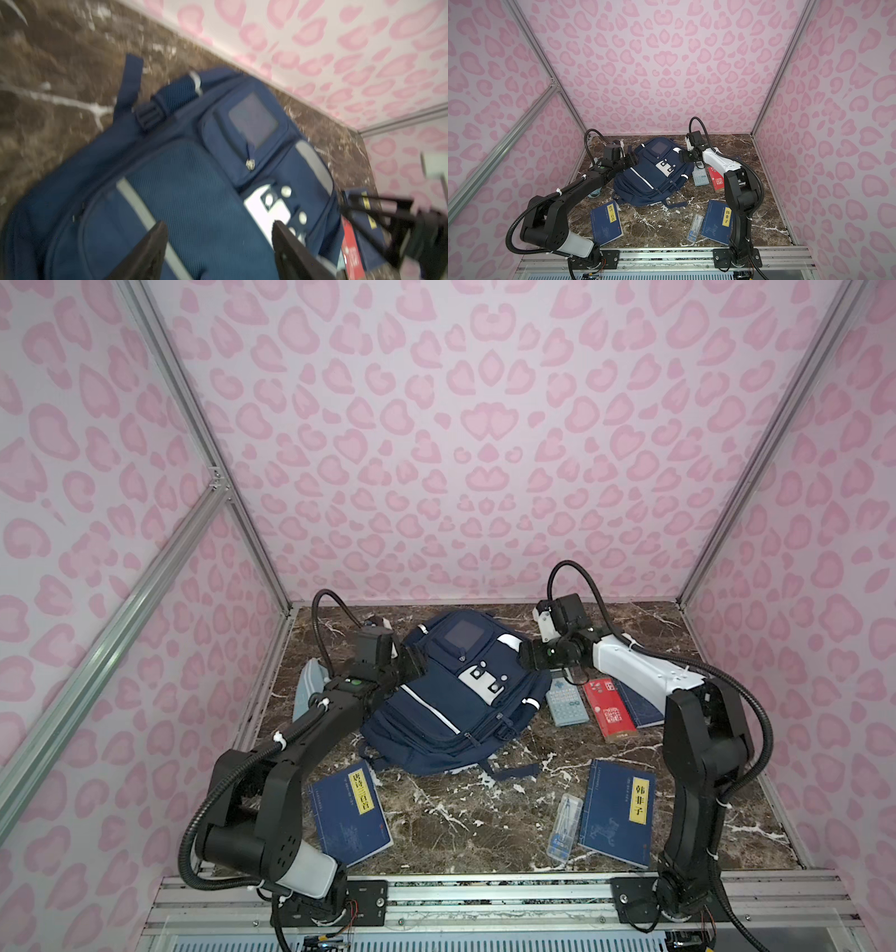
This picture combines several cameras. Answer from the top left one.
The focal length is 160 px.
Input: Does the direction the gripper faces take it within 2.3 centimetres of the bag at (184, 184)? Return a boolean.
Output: False
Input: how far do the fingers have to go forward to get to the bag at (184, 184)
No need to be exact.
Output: About 3 inches
